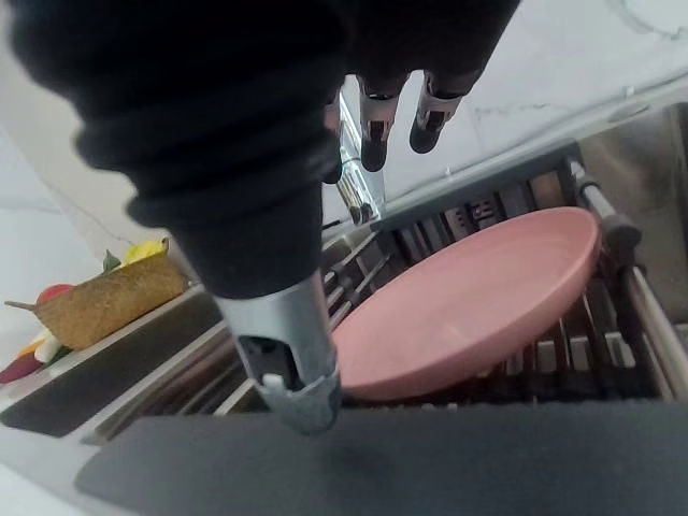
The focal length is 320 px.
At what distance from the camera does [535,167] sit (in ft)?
1.157

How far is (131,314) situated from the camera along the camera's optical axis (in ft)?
1.317

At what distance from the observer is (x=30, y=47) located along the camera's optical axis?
3.7 cm

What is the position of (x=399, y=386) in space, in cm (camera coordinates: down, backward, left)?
(5.6, -15.7, -3.1)

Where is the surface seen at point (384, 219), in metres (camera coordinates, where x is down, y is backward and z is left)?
(-0.078, -0.489, -0.074)

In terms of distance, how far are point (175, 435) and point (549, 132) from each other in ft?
1.643

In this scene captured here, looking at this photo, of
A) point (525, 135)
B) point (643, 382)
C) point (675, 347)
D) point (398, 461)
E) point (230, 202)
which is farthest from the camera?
point (525, 135)

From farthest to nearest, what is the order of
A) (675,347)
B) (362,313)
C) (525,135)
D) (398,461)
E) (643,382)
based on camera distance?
(525,135) > (362,313) > (643,382) > (675,347) > (398,461)

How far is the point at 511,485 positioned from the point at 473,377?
0.110 metres

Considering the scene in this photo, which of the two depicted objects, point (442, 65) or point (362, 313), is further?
point (362, 313)

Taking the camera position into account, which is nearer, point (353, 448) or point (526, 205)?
point (353, 448)

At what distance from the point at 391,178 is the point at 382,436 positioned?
0.519 m

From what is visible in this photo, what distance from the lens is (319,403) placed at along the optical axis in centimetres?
6.9

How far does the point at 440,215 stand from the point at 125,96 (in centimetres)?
43.3

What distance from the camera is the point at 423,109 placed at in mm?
160

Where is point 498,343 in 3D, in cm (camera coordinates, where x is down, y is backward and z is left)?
(3.1, -14.0, -7.0)

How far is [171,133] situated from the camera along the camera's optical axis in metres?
0.043

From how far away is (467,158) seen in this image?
1.564 ft

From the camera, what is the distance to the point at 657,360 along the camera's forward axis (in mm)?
100

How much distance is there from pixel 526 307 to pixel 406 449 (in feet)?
0.343

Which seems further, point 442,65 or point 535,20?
point 535,20

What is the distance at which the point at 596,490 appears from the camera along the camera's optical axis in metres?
0.050

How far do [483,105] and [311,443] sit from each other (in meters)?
0.491
